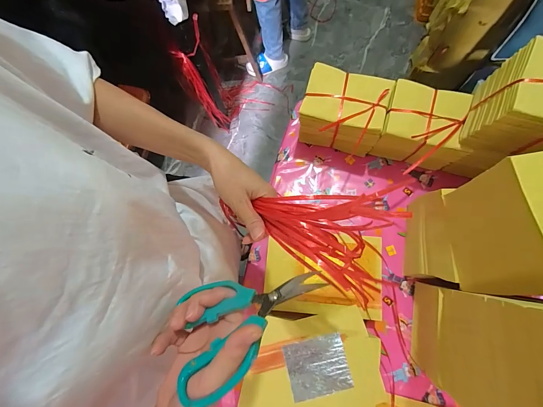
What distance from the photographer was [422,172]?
0.634 metres

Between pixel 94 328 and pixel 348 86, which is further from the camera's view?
pixel 348 86

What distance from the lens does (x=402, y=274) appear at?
0.593 metres

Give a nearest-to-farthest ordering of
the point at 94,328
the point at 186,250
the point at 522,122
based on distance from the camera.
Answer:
the point at 94,328 < the point at 186,250 < the point at 522,122

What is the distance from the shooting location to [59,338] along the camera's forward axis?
17.6cm

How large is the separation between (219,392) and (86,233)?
0.153 meters

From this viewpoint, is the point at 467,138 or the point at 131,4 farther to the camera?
the point at 131,4

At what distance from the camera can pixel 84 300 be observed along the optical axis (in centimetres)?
19.1

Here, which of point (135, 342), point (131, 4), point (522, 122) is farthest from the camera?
point (131, 4)

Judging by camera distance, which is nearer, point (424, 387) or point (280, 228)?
point (280, 228)

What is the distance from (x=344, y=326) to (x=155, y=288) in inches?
14.59

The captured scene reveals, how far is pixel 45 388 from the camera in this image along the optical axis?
0.167m

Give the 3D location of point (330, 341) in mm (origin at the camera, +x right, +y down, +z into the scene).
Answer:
(105, 246, 493)

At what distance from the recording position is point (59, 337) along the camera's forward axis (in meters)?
0.176

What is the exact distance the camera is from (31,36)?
0.317 meters

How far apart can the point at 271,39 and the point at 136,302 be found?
4.683 feet

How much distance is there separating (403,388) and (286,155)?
0.542 meters

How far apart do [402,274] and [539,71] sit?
16.26 inches

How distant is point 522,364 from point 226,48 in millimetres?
1619

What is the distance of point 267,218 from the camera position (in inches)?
12.87

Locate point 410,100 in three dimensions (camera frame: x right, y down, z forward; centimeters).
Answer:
(26.9, -19.9, 53.3)

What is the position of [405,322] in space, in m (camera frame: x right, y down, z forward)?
(0.278, 0.247, 0.573)

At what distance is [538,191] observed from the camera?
0.310 m
